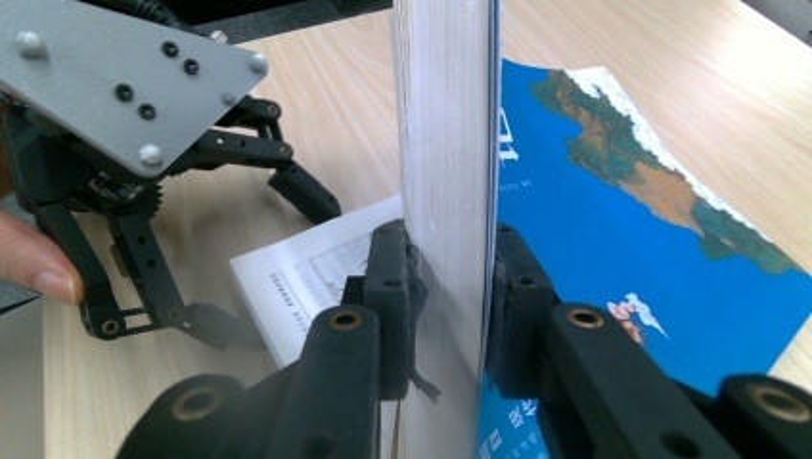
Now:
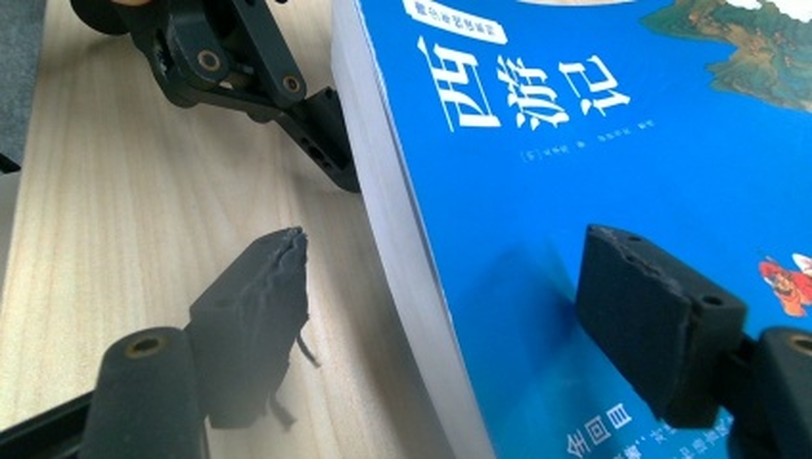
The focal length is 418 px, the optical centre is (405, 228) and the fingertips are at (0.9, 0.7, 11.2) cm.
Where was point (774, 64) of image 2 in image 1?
[604, 147]
